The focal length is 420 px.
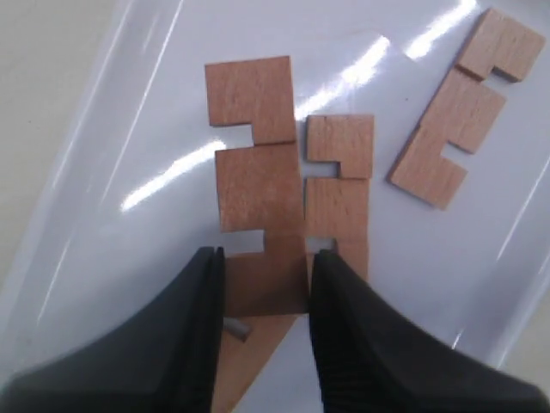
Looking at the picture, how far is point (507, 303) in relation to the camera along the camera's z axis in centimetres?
17.6

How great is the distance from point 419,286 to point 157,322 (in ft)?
0.421

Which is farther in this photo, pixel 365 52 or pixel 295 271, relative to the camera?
pixel 365 52

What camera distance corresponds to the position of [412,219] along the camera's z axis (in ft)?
0.563

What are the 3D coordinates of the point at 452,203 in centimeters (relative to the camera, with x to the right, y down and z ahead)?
(7.2, 0.6, 17.0)

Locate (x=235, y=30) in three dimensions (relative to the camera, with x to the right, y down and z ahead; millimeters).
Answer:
(-15, -60, 163)

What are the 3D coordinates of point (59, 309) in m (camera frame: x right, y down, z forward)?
(-0.089, 0.051, 0.178)

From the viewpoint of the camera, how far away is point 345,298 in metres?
0.088

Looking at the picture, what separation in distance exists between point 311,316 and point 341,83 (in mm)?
92

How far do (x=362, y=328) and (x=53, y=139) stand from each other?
0.147 meters

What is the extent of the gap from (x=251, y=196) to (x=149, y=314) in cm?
4.9

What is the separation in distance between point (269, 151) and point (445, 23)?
0.094 metres

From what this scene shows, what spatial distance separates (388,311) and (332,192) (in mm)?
87

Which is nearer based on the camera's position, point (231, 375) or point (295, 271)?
point (295, 271)

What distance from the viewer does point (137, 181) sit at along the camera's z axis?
0.171 meters

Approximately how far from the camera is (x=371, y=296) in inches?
3.53

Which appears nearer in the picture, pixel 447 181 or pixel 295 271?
pixel 295 271

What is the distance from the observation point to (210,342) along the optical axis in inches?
3.80

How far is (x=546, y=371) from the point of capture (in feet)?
0.590

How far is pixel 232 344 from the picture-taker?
0.570ft

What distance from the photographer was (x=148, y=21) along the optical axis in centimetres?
16.2
